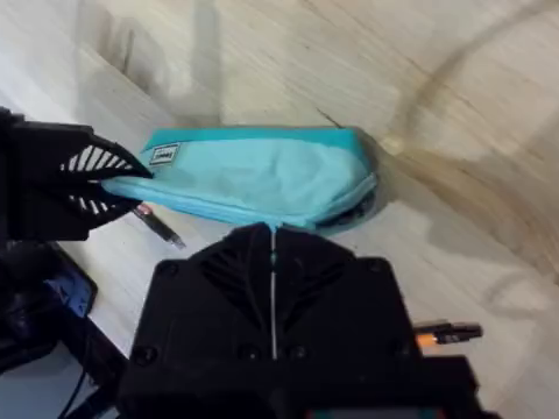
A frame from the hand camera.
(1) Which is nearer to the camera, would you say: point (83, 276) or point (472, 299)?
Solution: Point (472, 299)
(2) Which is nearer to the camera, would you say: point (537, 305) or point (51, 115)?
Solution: Point (537, 305)
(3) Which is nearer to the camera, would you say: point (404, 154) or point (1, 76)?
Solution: Point (404, 154)
